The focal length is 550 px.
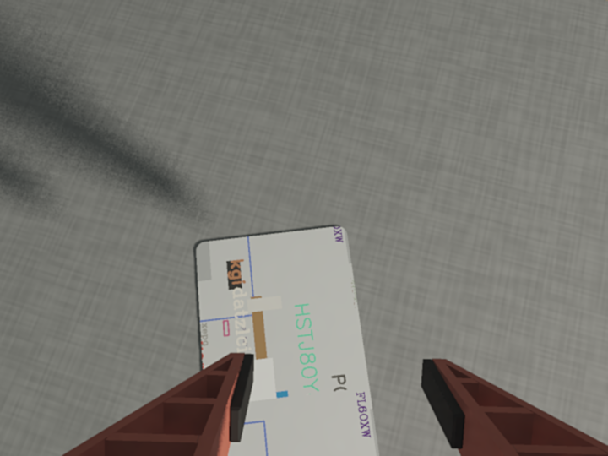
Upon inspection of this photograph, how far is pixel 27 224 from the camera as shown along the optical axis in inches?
7.96

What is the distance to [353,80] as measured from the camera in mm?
218

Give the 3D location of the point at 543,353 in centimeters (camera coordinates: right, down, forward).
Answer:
(8.0, 4.2, 18.4)

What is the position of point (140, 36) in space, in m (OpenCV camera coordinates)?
(-0.067, -0.078, 0.226)

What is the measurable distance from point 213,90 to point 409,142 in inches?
3.10

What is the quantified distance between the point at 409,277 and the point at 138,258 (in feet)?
0.314

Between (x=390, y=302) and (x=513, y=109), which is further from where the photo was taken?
(x=513, y=109)

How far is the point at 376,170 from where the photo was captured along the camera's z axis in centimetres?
20.6

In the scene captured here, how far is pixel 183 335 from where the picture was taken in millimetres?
189

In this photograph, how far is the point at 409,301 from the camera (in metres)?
0.191

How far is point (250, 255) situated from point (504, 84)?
4.67 inches

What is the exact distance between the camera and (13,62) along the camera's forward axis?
223mm

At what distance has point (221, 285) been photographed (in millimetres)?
193

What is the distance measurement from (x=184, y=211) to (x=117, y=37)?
8.2 centimetres

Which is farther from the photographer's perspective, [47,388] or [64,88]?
[64,88]

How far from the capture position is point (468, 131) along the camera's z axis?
0.688 feet
